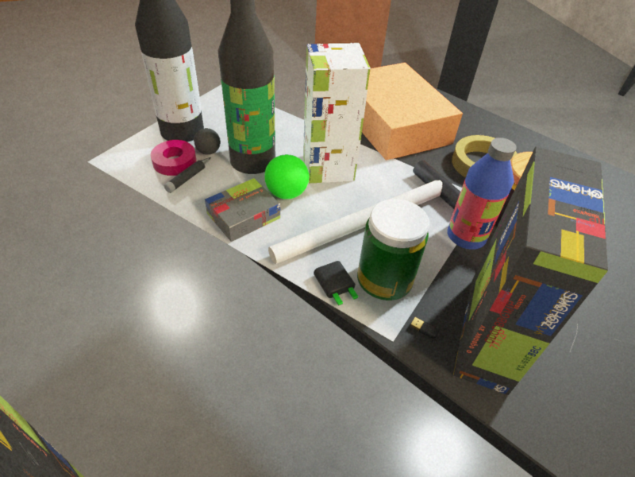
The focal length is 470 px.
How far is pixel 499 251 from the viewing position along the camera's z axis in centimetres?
47.7

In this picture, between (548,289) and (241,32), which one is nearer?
(548,289)

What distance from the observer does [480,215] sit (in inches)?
24.19

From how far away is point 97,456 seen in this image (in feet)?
4.274

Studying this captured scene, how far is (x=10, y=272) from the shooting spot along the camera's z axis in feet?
5.641

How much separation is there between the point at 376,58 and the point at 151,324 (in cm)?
182.5

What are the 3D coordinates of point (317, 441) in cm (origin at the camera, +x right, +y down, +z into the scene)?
(0.1, 59.2, 135.9)

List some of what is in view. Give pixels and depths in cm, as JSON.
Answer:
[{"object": "jar", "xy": [392, 249], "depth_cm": 52.3}, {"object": "box", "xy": [242, 209], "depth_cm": 65.3}, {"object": "bottle", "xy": [482, 195], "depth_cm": 59.3}, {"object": "plug", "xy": [425, 327], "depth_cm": 55.9}]

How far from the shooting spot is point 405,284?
0.570 meters

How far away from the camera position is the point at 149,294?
1.682m

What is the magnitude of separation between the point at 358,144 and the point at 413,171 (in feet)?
0.386

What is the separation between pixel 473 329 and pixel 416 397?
1.068 meters

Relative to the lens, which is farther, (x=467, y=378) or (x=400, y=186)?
(x=400, y=186)

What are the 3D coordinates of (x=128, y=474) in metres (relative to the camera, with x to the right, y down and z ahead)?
(-0.516, 0.645, 1.276)

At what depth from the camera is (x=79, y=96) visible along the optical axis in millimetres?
2543

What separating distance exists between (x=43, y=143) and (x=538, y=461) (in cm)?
245.3

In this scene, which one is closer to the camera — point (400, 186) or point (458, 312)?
point (458, 312)

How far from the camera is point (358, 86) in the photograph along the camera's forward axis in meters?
0.629
